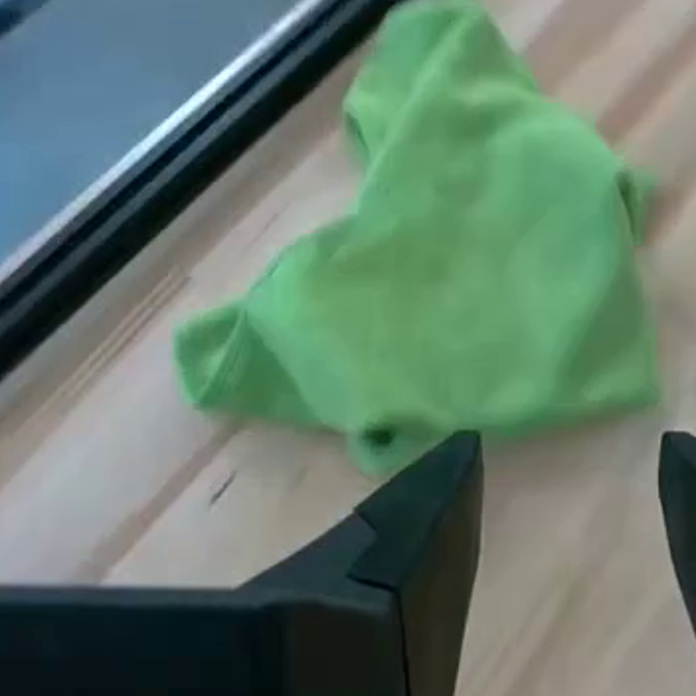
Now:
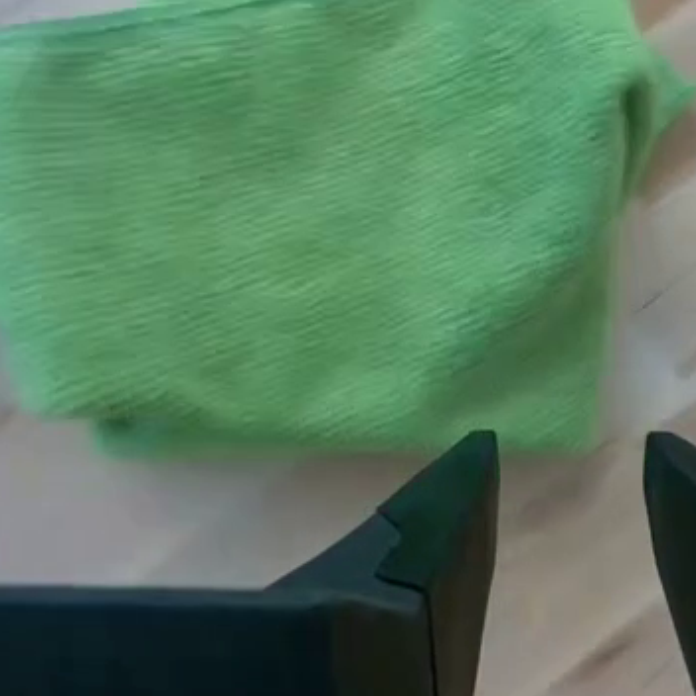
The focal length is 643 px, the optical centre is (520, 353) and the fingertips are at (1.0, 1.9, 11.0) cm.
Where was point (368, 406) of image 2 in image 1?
[523, 400]
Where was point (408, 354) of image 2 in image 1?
[538, 364]
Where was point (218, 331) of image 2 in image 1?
[432, 373]
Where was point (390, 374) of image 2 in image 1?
[531, 378]
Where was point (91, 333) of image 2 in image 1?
[369, 385]
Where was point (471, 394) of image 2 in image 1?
[579, 380]
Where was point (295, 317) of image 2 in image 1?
[471, 356]
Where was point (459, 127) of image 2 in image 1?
[531, 228]
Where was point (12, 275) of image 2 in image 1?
[328, 361]
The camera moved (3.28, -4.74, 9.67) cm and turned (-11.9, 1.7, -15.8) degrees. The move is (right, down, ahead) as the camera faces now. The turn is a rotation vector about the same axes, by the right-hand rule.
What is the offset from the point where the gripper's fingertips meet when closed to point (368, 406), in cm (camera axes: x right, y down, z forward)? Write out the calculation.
Match in image 1: (523, 400)
Lens distortion: small
With the camera's turn undone = (523, 400) rotated by (11.9, -1.7, 15.8) degrees = (509, 264)
Parallax in y = 264 - 406 = -142 px
Pixels from centre = 264 - 353 = -89 px
Depth = (focal length × move down - pixels from centre × move ahead) / parallax = (643 × (-4.74) - (-89) × 9.67) / (-142) = (-3047.82 - (-860.63)) / (-142) = -2187.19 / (-142) = 15.4 cm
Right of the camera = (x - centre x) × depth / focal length = (368 - 520) × 15.4 / 643 = -3.6 cm
Down from the camera = (y - centre y) × depth / focal length = (406 - 353) × 15.4 / 643 = 1.3 cm
From the fingertips = (right, down, depth) - fingertips = (-3.6, 1.3, 15.4) - (1.0, 1.9, 11.0) = (-4.6, -0.6, 4.4) cm
If I closed now, would that point be between the fingertips? no
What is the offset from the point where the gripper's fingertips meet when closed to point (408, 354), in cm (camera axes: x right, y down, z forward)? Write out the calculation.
Match in image 1: (538, 364)
Lens distortion: small
With the camera's turn undone = (538, 364) rotated by (11.9, -1.7, 15.8) degrees = (534, 233)
Parallax in x = 534 - 408 = 126 px
Pixels from centre = 534 - 520 = 14 px
Depth = (focal length × move right - pixels from centre × move ahead) / parallax = (643 × 3.28 - 14 × 9.67) / 126 = (2109.04 - 135.38) / 126 = 1973.66 / 126 = 15.7 cm
Right of the camera = (x - centre x) × depth / focal length = (408 - 520) × 15.7 / 643 = -2.7 cm
Down from the camera = (y - centre y) × depth / focal length = (354 - 353) × 15.7 / 643 = 0.0 cm
From the fingertips = (right, down, depth) - fingertips = (-2.7, 0.0, 15.7) - (1.0, 1.9, 11.0) = (-3.7, -1.9, 4.7) cm
If I closed now, would that point be between the fingertips? no
